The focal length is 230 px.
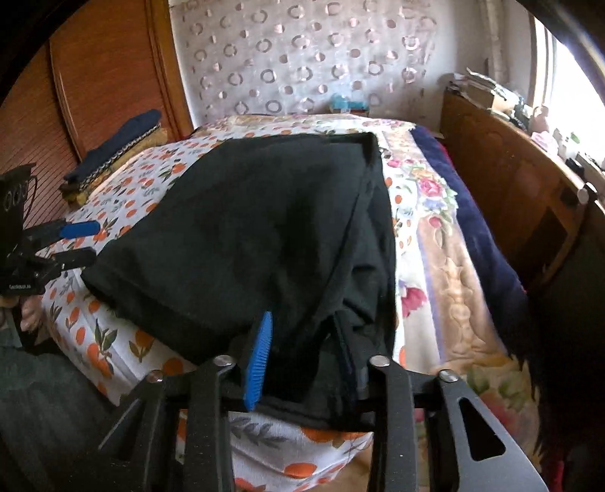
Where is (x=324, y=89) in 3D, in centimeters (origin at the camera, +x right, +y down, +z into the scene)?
(17.8, -149.4, 174.6)

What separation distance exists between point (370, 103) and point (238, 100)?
1240mm

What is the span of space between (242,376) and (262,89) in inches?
93.39

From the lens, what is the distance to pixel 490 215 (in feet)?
3.603

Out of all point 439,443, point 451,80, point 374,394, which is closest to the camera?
point 439,443

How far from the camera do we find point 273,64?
62.64 inches

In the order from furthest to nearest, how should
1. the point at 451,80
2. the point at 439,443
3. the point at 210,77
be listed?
the point at 210,77
the point at 451,80
the point at 439,443

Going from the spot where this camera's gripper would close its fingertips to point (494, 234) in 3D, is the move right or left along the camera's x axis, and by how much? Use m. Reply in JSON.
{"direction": "right", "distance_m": 1.086}

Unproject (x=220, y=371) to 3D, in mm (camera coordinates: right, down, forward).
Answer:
(-29, 38, 72)

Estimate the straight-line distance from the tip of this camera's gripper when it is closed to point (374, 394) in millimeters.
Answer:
65

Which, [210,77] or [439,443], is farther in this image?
[210,77]

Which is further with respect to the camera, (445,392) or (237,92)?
(237,92)

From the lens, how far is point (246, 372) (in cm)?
7.4

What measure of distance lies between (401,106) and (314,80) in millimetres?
808

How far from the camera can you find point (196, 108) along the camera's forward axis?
1970mm

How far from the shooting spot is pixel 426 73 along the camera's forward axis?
54.93 inches

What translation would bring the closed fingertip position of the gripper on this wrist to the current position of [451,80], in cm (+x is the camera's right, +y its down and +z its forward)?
(127.5, -158.1, 122.9)

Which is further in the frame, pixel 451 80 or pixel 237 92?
pixel 237 92

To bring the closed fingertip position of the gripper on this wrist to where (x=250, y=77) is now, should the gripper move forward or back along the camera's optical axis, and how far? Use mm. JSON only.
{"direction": "forward", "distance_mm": 1573}

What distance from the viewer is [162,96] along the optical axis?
1015mm

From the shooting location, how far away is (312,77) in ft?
5.489

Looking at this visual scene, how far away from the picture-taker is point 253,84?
175.9cm

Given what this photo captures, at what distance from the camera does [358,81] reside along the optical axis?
163.6 centimetres

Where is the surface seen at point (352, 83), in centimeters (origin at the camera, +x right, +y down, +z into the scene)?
(41.4, -151.9, 166.2)

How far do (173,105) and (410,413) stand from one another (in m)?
1.717

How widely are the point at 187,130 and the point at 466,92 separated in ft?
6.762

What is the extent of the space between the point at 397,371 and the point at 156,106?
62.91 inches
